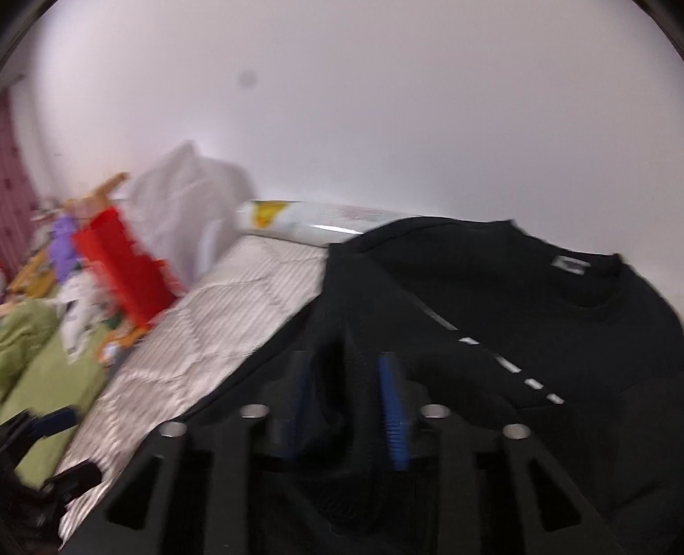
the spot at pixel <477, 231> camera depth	0.229 m
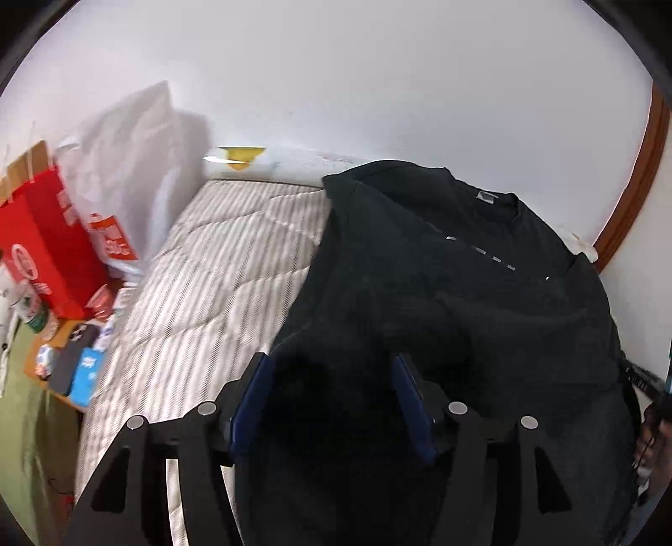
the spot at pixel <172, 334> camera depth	0.170 m
